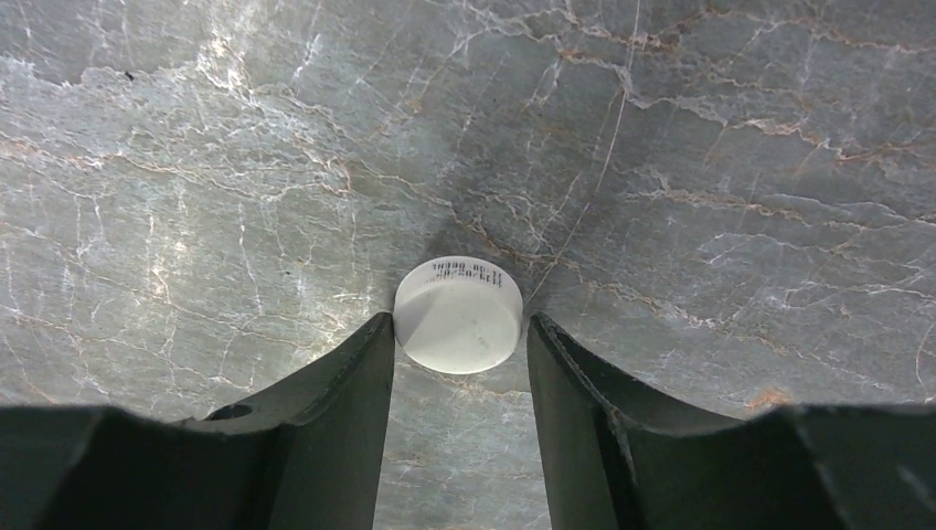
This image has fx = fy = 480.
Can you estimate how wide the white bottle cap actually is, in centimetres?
Roughly 3.8 centimeters.

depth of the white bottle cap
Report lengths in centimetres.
About 13.8 centimeters.

